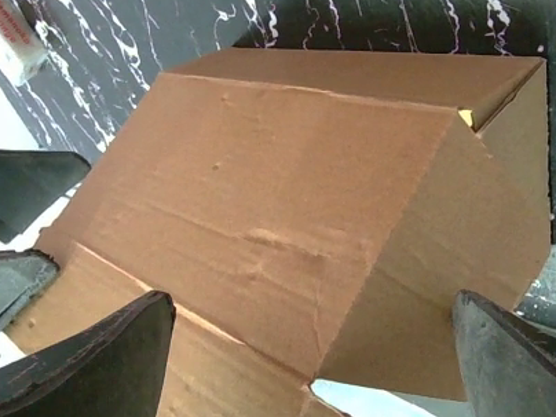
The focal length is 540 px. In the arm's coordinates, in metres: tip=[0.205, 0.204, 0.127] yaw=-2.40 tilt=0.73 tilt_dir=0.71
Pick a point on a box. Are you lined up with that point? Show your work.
Box: pixel (313, 198)
Where the gripper would land if lowered straight down: (320, 299)
Gap right in the image ≈ -0.026 m
Gap up in the image ≈ 0.003 m
Image right, in the arm's axes = (cos(yaw), sin(yaw)) = (cos(-2.40), sin(-2.40)) = (-0.737, -0.675)
Image up, in the arm's axes = (-sin(yaw), cos(yaw)) = (0.675, -0.737)
Move = gap right * image right + gap up * image up = -0.026 * (-0.737, -0.675) + 0.003 * (0.675, -0.737) = (0.021, 0.015) m
Target = tip + move = (0.205, 0.204) + (0.021, 0.015) = (0.226, 0.219) m
Length of the move = sqrt(0.021^2 + 0.015^2) = 0.026 m
Lined up (within 0.02 m)? 0.026 >= 0.02, so no
